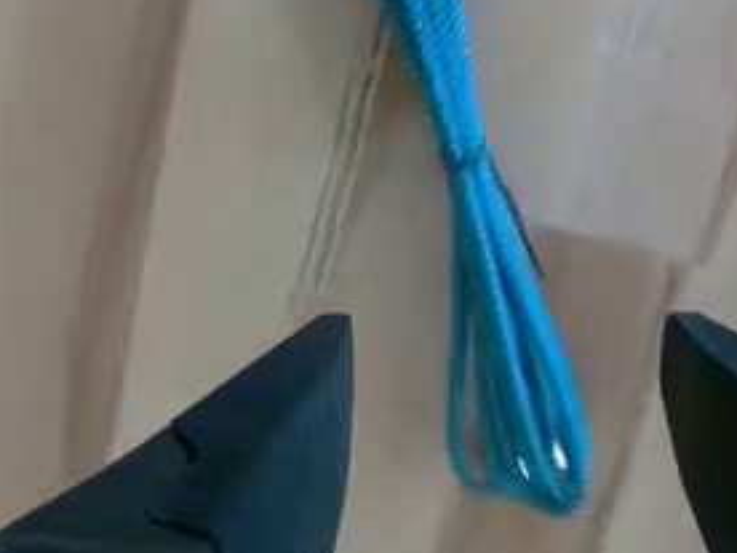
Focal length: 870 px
### How far is point (428, 292) from me, looking through this camera (millimetres)? Answer in JSON.
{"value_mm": 200}

### Report the depth value at point (607, 295). (in millimetres) Answer in JSON.
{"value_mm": 197}

### distance point (719, 319) and point (361, 260)
(in millimetres) Answer in JSON.
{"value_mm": 85}

